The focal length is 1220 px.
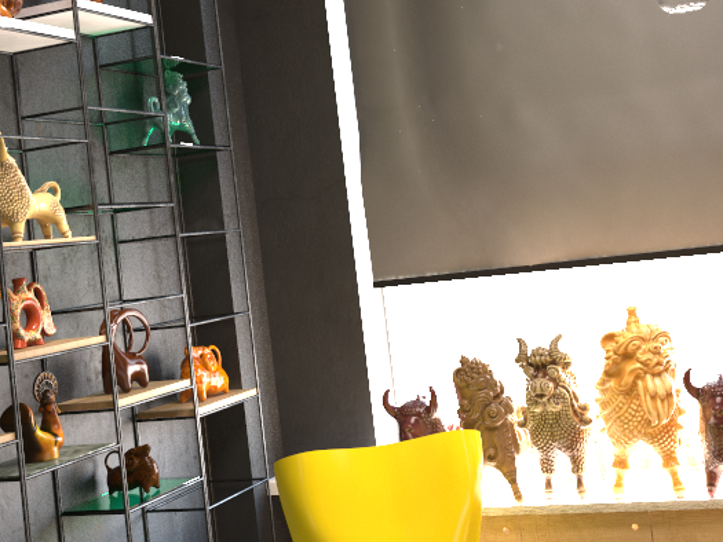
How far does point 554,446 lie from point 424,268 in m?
1.06

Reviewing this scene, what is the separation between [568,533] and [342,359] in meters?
1.34

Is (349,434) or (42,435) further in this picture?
(349,434)

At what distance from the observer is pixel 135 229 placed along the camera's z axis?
15.6ft

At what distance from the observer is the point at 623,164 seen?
15.4 ft

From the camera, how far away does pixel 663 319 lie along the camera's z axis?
4967 millimetres

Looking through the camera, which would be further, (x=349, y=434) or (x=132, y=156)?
(x=349, y=434)

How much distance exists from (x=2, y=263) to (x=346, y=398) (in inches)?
77.4

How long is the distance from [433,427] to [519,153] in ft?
3.86

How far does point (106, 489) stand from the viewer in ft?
14.6

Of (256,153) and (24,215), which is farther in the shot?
(256,153)

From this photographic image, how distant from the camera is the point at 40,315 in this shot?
3938 mm

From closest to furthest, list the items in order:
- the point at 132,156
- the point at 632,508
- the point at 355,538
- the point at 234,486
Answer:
the point at 355,538 < the point at 632,508 < the point at 132,156 < the point at 234,486

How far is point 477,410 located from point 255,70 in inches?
74.6

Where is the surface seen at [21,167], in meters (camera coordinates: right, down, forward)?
(-1.15, -0.35, 4.16)

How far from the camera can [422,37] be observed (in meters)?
4.98

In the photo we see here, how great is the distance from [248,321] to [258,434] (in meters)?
0.47

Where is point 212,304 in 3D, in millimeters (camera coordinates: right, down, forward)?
(-614, 136, 5094)

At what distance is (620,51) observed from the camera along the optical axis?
4.68 meters

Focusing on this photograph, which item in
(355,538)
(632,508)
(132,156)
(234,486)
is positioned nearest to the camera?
(355,538)

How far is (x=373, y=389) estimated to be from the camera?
5210mm

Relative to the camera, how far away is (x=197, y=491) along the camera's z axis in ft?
16.5

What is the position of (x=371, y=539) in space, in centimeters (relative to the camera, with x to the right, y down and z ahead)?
(3, 80, 373)
